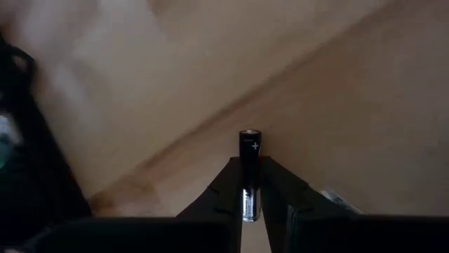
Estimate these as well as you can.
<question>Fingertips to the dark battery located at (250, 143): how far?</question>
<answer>About 0.5 inches.</answer>
